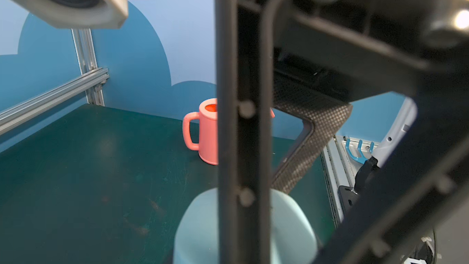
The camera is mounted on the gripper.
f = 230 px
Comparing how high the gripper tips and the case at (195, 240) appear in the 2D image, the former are higher.
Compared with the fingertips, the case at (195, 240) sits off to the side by 0.013 m left.
